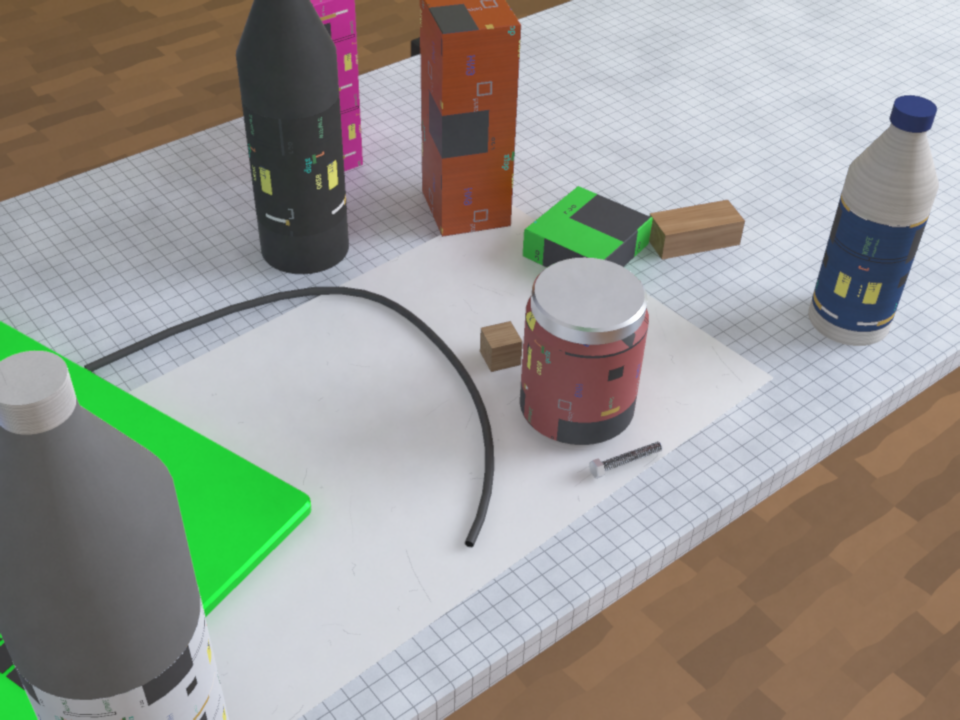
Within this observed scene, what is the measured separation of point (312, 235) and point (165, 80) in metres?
2.066

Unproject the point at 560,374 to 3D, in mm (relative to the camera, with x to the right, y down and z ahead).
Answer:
(55, 10, 804)

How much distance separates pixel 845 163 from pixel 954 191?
0.103m

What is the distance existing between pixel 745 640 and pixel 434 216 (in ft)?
3.147

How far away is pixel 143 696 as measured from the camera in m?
0.533

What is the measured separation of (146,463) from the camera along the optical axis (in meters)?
0.499

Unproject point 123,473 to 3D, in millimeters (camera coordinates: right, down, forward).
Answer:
(-145, 46, 479)

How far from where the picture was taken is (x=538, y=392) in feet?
2.723

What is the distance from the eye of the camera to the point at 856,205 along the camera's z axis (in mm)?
868

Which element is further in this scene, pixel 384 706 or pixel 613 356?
pixel 613 356

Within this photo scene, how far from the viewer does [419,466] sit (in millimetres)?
835

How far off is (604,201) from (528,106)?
0.219 meters

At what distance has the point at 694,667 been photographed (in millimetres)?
1682

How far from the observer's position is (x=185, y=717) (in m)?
0.566

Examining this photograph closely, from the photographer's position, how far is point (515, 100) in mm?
960

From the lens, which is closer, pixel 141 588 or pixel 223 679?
pixel 141 588

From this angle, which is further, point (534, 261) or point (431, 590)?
point (534, 261)
